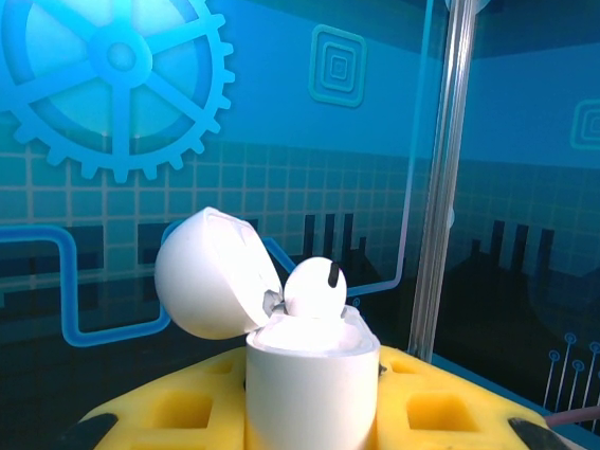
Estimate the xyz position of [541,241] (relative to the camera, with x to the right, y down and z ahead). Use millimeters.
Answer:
(412, 29, 694)

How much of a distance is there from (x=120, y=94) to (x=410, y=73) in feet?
1.67

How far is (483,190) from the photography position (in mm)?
775

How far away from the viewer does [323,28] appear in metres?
0.63

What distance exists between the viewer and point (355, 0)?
2.145 ft

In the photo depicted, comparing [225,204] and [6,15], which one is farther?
[225,204]

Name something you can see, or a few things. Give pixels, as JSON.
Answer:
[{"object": "case", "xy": [311, 412]}]

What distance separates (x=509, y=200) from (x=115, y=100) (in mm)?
654

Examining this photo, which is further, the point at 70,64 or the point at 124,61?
the point at 124,61

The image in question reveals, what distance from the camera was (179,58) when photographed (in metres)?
0.52

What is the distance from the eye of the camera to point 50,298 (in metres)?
0.47

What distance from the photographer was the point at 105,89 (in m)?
0.47

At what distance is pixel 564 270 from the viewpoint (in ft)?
2.19

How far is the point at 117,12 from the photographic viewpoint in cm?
46.6

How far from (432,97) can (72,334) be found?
0.72 m

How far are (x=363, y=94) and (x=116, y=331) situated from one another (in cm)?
52.4

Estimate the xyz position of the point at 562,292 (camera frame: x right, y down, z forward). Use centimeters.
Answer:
(43.4, 11.2, 67.2)

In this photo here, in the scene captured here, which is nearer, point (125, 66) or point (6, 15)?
point (6, 15)
